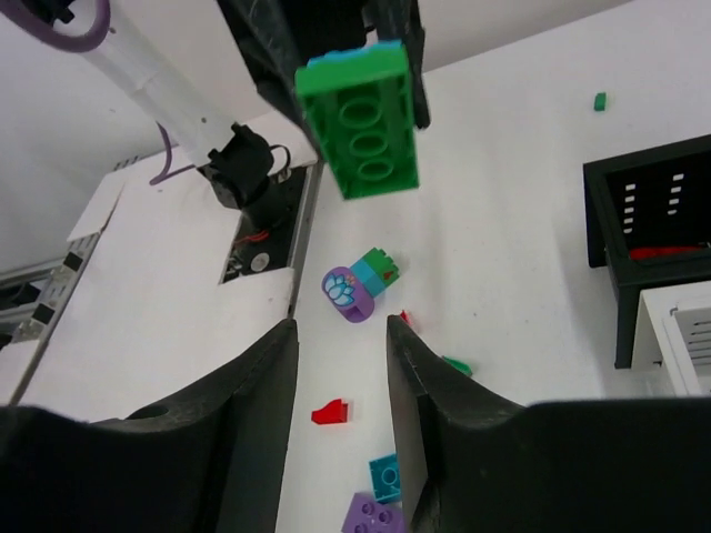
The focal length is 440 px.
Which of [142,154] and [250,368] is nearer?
[250,368]

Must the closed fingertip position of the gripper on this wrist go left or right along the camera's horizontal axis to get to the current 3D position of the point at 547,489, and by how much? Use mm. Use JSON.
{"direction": "right", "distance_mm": 19}

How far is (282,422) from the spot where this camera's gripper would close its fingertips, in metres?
0.04

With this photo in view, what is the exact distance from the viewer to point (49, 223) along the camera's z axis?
1.27 meters

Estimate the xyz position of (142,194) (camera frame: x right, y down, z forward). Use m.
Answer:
(-0.444, -0.154, 0.902)

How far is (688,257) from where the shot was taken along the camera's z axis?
0.814 ft

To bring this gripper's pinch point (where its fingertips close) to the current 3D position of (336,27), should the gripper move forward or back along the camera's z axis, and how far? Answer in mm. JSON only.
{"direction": "forward", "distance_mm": 59}

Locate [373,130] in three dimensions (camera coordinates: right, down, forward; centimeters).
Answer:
(0.5, -4.4, 14.0)

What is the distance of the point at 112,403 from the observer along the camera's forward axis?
0.59 meters

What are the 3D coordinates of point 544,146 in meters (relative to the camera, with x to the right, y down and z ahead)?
(0.223, -0.147, 0.520)

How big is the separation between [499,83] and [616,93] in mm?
158

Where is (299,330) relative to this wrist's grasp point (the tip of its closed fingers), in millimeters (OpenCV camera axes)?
(-63, 52, 368)

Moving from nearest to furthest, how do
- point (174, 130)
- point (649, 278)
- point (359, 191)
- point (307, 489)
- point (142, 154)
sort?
point (359, 191)
point (649, 278)
point (307, 489)
point (174, 130)
point (142, 154)

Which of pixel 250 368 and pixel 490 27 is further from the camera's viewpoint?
pixel 490 27

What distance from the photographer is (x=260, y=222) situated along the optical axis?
62.5 cm

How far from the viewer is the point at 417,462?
0.07 metres

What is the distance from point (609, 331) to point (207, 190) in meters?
0.68

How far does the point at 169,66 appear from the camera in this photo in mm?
486

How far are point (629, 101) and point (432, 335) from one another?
361 millimetres

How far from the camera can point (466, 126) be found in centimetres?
60.0

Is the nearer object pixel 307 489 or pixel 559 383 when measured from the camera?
pixel 559 383

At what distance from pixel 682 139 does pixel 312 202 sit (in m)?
0.45

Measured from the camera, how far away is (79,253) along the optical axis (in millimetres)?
867

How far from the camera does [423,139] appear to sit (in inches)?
24.43

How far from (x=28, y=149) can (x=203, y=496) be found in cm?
131.1

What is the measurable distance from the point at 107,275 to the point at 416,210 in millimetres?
576

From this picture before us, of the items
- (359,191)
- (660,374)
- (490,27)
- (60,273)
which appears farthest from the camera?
(60,273)
